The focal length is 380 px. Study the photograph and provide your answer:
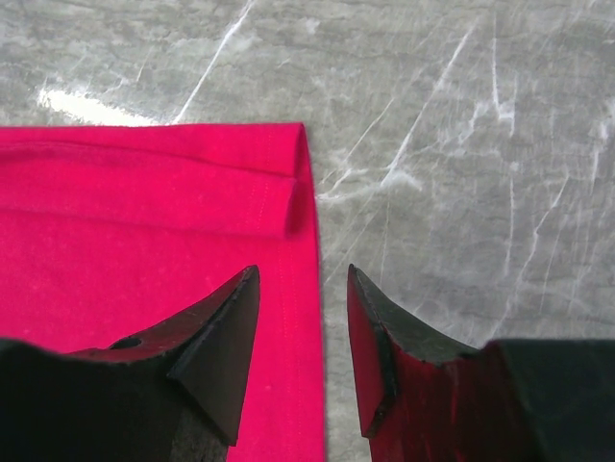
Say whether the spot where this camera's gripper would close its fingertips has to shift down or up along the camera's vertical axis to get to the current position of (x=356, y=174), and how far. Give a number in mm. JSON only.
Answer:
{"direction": "up", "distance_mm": 50}

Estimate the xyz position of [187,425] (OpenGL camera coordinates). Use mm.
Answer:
(-24, -37, -70)

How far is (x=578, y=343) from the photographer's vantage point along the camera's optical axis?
34 millimetres

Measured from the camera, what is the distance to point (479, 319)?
22.6 cm

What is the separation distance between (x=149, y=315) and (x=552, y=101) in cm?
26.4

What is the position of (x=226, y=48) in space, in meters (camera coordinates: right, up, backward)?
(-0.050, 0.101, -0.210)

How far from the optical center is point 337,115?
0.701 ft

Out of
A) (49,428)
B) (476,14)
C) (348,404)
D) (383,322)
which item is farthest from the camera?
(348,404)

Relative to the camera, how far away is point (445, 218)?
8.64 inches

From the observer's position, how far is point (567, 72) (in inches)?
8.30

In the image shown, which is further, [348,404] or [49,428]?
[348,404]

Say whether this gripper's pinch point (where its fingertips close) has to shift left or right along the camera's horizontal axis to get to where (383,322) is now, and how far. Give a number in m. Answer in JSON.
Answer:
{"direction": "right", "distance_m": 0.022}

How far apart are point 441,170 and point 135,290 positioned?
19.1 cm

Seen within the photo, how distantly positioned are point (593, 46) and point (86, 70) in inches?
11.23

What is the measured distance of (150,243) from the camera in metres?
0.219

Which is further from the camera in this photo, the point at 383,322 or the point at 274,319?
the point at 274,319

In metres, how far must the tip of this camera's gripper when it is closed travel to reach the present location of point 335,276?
0.077

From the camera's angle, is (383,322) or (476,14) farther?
(476,14)

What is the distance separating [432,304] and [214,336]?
0.168m

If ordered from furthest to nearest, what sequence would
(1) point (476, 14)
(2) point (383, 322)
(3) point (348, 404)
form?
(3) point (348, 404) > (1) point (476, 14) > (2) point (383, 322)

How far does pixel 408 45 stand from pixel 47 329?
26.8cm

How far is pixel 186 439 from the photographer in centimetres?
7.2

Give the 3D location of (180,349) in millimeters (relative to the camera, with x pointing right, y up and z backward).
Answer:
(-25, -23, -71)

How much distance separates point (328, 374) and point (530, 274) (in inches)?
5.33

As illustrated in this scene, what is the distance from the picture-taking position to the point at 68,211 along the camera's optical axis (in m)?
0.216

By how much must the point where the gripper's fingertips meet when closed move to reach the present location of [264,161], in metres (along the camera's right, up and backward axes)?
(-0.022, 0.056, -0.058)

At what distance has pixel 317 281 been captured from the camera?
22.2cm
